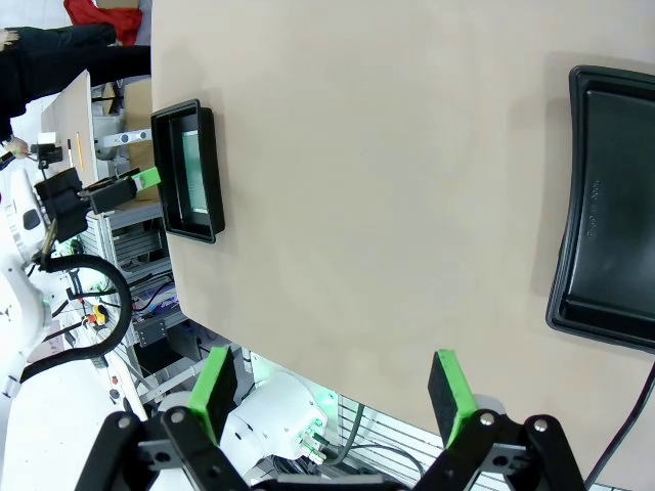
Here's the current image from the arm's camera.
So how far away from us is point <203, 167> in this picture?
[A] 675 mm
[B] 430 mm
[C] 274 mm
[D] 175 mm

B

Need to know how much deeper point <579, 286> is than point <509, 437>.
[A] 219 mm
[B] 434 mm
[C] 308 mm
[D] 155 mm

D

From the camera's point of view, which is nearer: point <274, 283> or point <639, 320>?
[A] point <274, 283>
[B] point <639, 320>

B

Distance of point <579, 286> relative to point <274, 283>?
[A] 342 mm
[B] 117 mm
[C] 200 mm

A

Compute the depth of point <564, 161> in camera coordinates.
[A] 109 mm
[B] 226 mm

B

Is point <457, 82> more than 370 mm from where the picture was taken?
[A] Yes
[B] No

B

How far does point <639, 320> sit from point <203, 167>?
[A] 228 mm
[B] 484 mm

B

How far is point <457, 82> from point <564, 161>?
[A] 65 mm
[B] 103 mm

B

